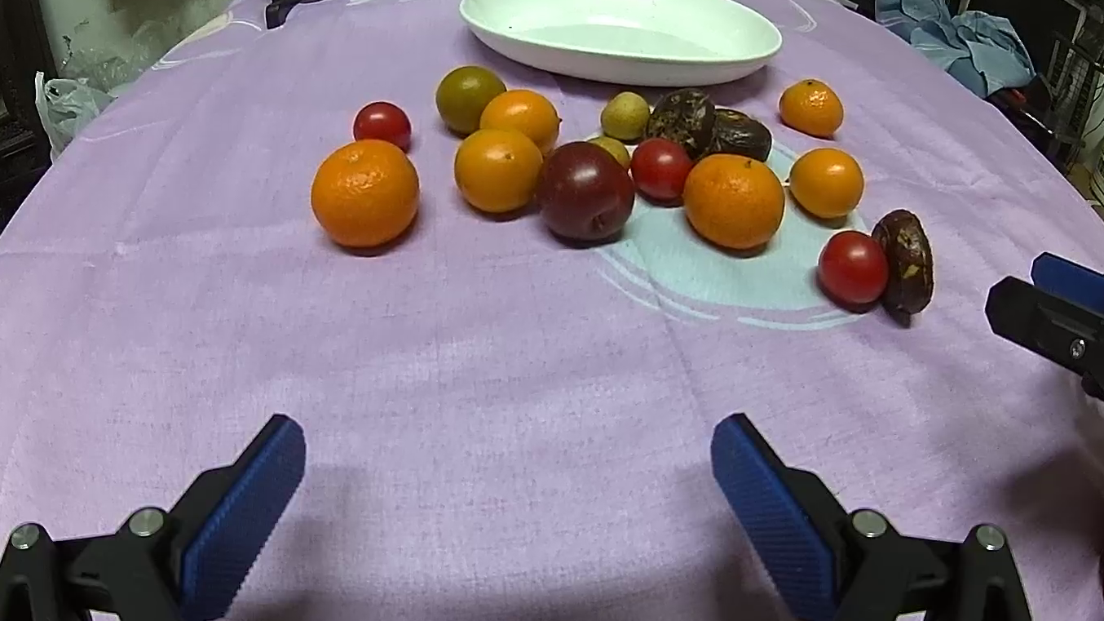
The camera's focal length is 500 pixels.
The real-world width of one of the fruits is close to 4 centimeters.
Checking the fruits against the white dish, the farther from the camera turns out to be the white dish.
